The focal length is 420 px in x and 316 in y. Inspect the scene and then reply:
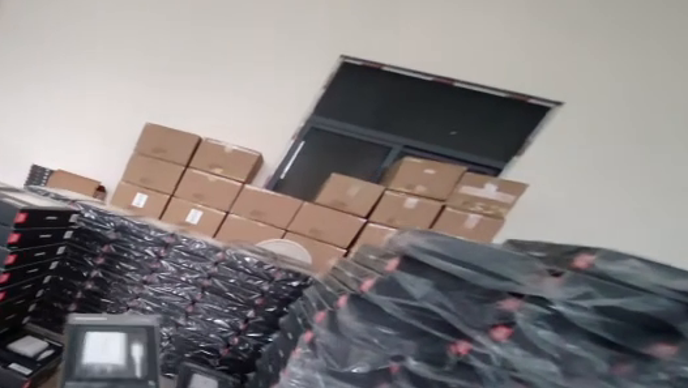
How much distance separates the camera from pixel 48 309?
2.081 feet

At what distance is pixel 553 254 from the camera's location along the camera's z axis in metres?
0.520

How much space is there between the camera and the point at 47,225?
17.94 inches

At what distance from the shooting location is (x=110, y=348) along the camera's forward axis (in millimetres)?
353

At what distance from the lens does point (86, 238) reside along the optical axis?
65.1cm

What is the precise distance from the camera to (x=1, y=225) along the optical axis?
14.73 inches

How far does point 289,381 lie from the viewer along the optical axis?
0.436 metres

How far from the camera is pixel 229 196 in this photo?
234.9 cm
